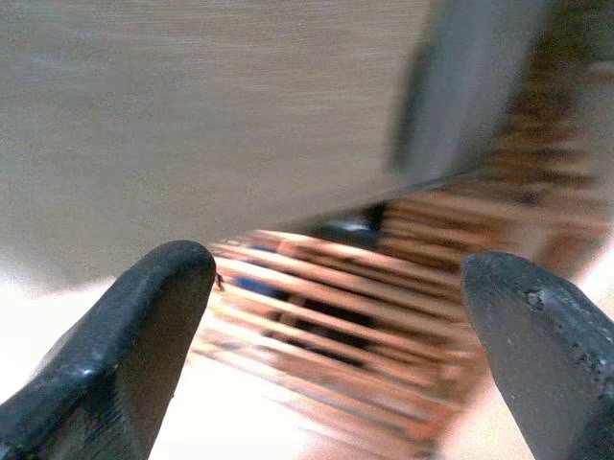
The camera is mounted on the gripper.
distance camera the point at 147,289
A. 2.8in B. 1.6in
A.
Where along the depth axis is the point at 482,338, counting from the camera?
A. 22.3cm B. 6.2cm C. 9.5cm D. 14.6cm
C.
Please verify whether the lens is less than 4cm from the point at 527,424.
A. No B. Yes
A.
